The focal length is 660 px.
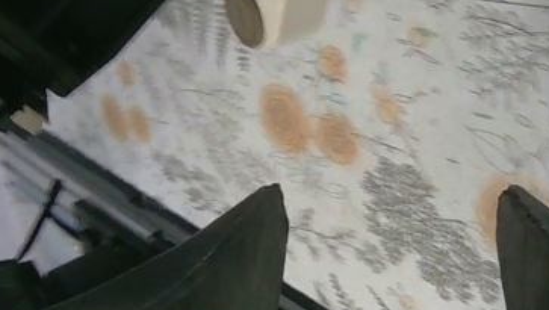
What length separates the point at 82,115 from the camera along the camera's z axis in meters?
0.582

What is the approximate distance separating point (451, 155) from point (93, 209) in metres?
0.420

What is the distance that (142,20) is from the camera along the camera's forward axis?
235 mm

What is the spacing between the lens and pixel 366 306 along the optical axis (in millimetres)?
361

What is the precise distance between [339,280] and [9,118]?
0.704 feet

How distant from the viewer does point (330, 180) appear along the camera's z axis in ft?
1.138

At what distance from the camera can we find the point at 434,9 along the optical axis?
254 millimetres

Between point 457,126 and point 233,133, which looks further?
point 233,133

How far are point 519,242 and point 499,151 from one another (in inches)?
5.61

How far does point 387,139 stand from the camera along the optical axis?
0.992 feet

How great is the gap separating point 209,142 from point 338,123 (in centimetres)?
12.9

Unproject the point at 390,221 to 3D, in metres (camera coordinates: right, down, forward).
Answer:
(0.058, 0.033, 0.321)

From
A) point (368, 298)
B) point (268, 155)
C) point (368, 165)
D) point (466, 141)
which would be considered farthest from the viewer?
point (268, 155)

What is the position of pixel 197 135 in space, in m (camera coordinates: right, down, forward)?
(-0.048, -0.013, 0.441)

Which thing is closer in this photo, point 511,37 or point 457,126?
point 511,37

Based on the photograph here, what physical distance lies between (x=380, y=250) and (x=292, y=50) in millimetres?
111

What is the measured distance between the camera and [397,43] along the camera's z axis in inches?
10.88

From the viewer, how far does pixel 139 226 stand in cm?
55.9

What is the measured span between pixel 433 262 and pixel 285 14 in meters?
0.145

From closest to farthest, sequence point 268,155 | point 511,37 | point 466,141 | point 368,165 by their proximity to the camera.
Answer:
point 511,37, point 466,141, point 368,165, point 268,155

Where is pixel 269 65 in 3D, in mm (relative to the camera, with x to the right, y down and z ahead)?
(-1, -48, 353)

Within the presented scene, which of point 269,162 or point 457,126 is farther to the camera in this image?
point 269,162

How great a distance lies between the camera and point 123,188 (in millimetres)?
574
